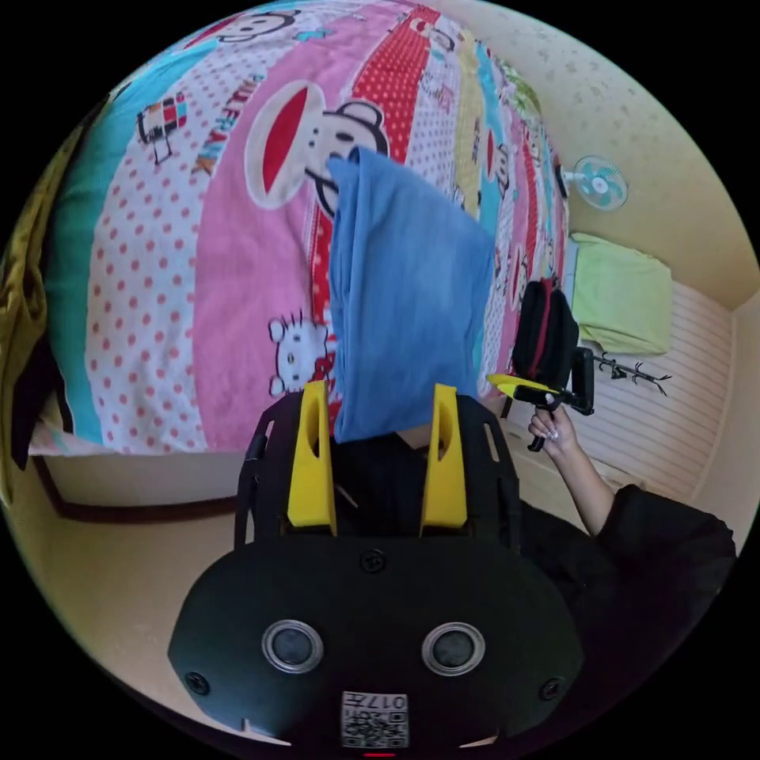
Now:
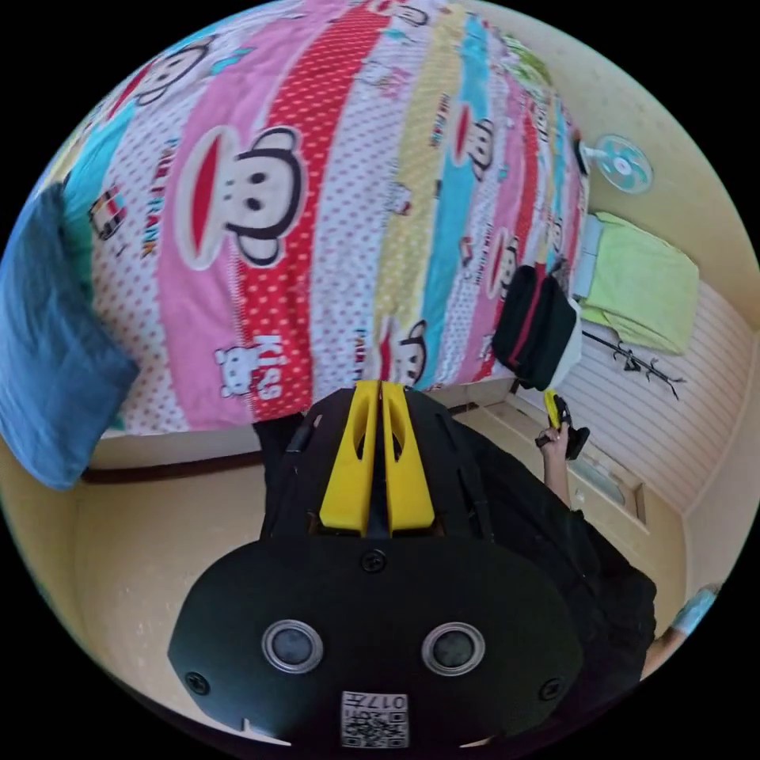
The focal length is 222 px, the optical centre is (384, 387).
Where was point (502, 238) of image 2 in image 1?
[518, 253]
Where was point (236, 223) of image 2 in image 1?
[316, 172]
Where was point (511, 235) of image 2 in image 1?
[524, 251]
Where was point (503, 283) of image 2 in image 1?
[520, 296]
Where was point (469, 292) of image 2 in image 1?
[499, 302]
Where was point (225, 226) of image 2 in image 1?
[304, 170]
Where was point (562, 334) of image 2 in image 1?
[572, 342]
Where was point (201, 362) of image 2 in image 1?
[246, 335]
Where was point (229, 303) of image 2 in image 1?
[302, 258]
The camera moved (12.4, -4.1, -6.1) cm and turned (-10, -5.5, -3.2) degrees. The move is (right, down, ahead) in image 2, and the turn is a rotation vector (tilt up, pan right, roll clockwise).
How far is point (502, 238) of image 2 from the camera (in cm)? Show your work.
In image 1: (518, 253)
Lens distortion: too large to triangulate
Depth ≈ 40.6 cm
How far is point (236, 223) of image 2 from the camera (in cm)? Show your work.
In image 1: (316, 172)
Lens distortion: too large to triangulate
Depth ≈ 16.6 cm
